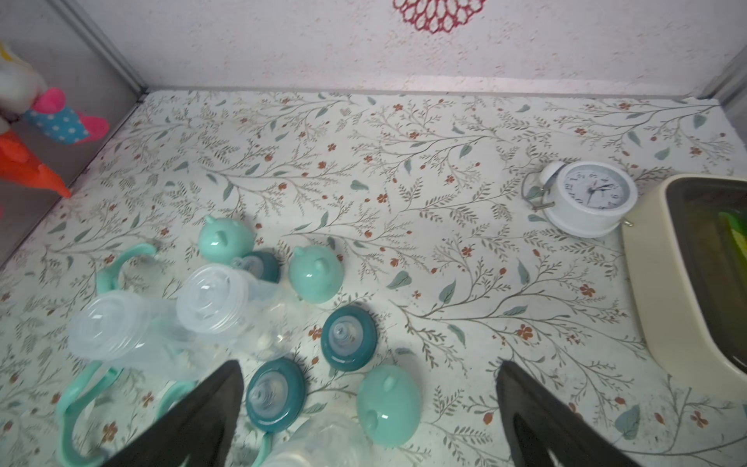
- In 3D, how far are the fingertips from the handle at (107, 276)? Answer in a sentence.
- Distance from the claw tips to the handle at (107, 276) is estimated at 412 mm.
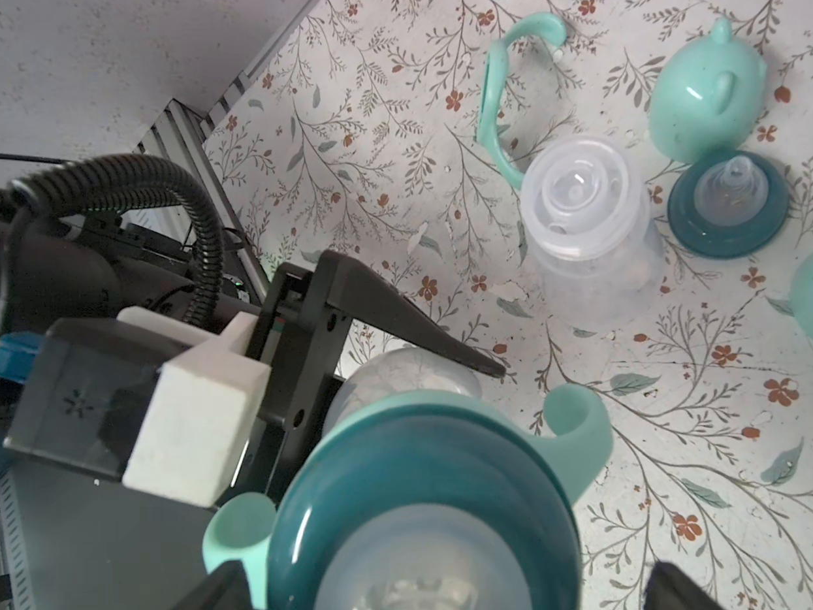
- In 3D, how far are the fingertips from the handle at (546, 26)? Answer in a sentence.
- Distance from the claw tips to the handle at (546, 26) is estimated at 393 mm.
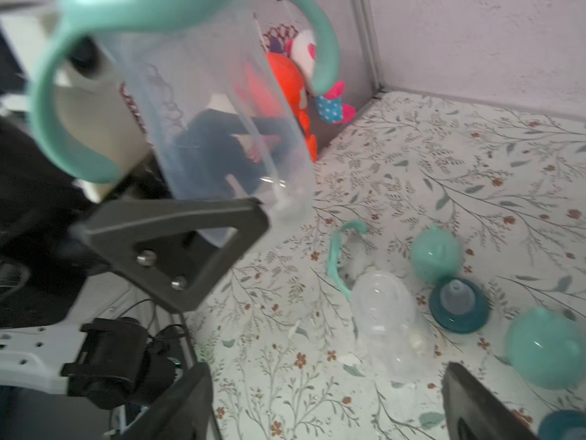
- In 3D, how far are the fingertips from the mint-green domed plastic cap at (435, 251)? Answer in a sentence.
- Distance from the claw tips to the mint-green domed plastic cap at (435, 251) is estimated at 299 mm.
